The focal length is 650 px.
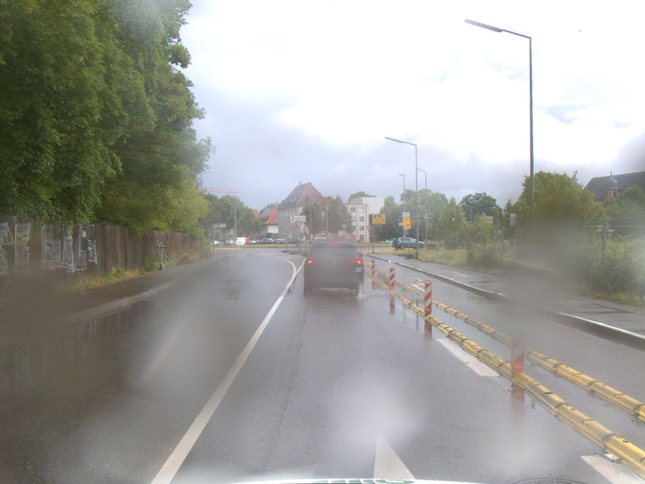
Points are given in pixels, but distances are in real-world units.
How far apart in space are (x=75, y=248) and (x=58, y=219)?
2.28m

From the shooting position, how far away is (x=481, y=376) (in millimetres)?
7655

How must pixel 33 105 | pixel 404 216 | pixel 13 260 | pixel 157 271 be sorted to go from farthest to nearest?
1. pixel 404 216
2. pixel 157 271
3. pixel 13 260
4. pixel 33 105

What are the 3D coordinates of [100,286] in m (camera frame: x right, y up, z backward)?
(-7.37, -1.41, -21.69)

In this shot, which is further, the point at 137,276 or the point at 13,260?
the point at 137,276

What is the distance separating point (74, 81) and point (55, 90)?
79 centimetres

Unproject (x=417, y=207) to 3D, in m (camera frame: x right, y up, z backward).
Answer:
(7.18, 2.48, -49.43)

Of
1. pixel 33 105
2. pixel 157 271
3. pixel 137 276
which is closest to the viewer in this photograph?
pixel 33 105

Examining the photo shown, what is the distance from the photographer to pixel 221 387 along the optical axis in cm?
724

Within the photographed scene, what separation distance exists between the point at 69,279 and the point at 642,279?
1613 cm

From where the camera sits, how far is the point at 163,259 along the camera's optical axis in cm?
3871

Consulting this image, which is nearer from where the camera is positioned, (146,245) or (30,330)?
(30,330)

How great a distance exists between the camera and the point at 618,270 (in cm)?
1699

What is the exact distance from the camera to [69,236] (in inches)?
793

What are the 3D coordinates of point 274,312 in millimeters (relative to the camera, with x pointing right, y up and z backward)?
(-1115, -1574, -15202)

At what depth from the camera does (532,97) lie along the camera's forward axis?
22974mm

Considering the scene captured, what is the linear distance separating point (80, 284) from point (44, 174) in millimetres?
9907

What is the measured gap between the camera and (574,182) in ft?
131

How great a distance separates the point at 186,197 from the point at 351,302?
46.1 feet

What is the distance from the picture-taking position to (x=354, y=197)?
246 feet

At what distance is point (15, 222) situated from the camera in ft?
54.0

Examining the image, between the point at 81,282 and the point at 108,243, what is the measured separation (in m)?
4.16

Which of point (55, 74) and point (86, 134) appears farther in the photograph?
point (86, 134)
